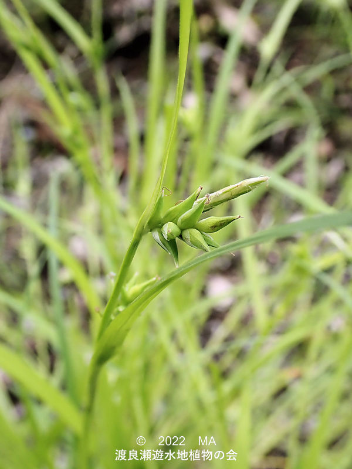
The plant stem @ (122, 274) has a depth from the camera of 4.6 inches.
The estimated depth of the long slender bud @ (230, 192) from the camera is 4.4 inches.
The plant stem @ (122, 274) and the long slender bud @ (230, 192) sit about 1.0 inches from each other.
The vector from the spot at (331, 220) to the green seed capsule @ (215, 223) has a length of 0.8 inches.
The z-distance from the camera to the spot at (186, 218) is 4.4 inches.
